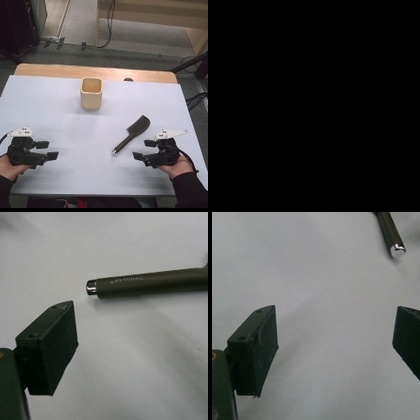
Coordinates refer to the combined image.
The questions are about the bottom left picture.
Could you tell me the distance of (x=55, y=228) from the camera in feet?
0.885

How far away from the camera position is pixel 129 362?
148 mm

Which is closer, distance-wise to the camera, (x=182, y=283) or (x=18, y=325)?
(x=182, y=283)

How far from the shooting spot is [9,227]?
0.316m

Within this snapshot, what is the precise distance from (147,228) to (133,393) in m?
0.174

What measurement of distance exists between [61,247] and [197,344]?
199 mm

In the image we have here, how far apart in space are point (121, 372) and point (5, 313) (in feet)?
0.507

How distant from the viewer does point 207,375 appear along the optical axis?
0.122 m

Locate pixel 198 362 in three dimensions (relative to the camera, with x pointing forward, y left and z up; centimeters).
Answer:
(12.8, -6.9, -3.4)

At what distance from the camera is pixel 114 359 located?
0.507ft

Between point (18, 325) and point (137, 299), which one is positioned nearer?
point (137, 299)

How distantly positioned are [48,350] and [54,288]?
15.2 centimetres

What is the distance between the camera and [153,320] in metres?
0.156

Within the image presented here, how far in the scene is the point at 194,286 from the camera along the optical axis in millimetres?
149

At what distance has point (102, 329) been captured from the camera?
17.1 centimetres

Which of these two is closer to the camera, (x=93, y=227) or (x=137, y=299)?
(x=137, y=299)

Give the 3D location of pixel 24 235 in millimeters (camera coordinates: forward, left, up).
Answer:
(289, 113, 116)
